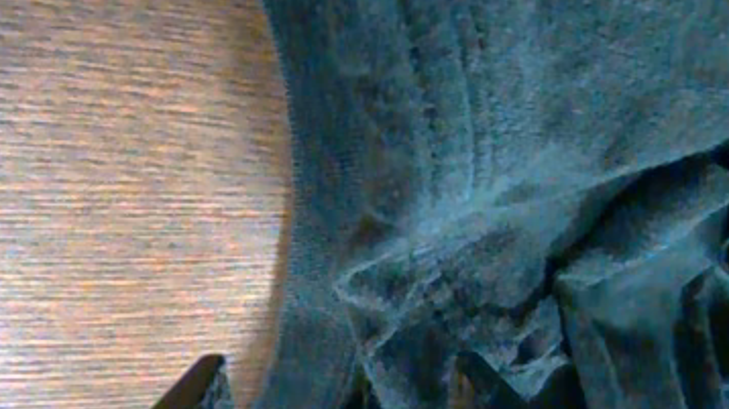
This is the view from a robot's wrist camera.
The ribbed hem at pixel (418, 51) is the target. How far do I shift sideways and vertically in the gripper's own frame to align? right by 12 mm, up by 41 mm
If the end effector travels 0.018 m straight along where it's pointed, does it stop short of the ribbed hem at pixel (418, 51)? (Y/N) Y
